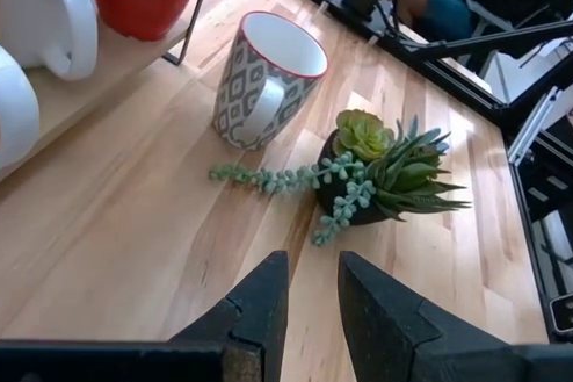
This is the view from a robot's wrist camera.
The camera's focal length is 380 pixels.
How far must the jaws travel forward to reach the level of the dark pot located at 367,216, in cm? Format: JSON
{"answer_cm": 21.7}
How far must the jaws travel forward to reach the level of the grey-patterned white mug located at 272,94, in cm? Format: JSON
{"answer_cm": 20.5}
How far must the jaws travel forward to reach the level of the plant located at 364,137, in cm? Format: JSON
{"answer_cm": 24.8}
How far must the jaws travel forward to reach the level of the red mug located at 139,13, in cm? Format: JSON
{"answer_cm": 24.7}
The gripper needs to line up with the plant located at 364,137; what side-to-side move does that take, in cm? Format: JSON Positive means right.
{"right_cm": 6.4}
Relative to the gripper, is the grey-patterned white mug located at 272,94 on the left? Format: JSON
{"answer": true}
